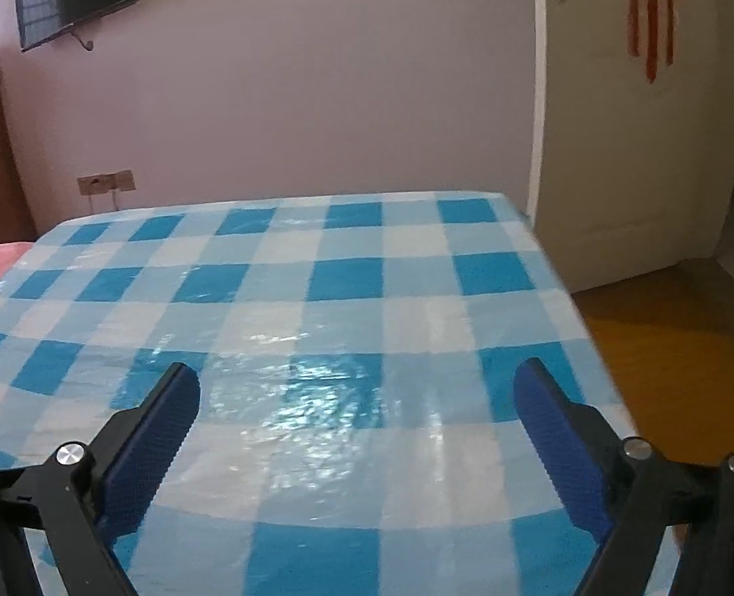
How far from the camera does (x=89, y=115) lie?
1.300 metres

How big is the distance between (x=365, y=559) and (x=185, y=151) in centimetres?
156.0

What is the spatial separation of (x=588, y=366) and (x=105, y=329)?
34.2 cm

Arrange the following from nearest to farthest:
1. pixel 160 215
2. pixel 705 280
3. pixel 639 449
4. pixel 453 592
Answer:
pixel 639 449 < pixel 453 592 < pixel 160 215 < pixel 705 280

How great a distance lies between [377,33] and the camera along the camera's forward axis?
1.089 metres

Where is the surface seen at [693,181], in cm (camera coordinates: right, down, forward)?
(112.2, -36.1, 103.4)

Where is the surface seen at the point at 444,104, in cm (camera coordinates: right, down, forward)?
(25.5, -62.2, 121.0)

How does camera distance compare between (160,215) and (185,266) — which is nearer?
(185,266)

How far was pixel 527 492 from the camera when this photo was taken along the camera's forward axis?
164 millimetres

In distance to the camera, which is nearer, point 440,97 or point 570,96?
point 570,96

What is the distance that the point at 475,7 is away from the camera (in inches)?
39.56

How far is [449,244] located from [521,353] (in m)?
0.139

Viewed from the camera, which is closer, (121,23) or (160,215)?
(160,215)

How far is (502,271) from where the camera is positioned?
30.6cm

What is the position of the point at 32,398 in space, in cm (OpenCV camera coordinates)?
(-23.6, 8.0, 21.4)

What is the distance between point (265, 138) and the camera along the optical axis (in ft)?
4.372

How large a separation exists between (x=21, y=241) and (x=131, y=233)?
1.929 meters

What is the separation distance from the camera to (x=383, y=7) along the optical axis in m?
1.034

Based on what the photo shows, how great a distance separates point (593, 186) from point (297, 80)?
0.980m

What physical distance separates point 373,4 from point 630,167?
922 mm

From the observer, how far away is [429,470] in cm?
18.1

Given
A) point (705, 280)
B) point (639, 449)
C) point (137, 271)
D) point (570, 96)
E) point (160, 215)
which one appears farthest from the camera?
point (705, 280)

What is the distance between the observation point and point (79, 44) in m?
1.111
